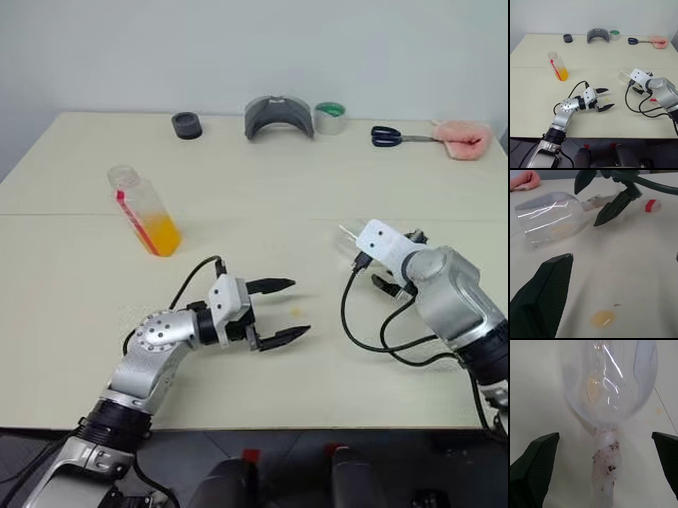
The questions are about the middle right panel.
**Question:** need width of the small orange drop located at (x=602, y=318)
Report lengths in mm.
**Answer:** 15 millimetres.

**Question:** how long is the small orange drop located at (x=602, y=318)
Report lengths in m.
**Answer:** 0.021 metres.

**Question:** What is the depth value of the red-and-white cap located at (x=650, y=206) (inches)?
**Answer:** 11.7 inches.

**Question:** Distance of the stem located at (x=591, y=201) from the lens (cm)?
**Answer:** 30.0 centimetres.

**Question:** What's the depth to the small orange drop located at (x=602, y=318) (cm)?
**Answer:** 14.0 centimetres.

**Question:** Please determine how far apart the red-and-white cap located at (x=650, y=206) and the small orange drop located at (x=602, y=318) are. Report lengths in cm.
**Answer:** 22.5 centimetres.

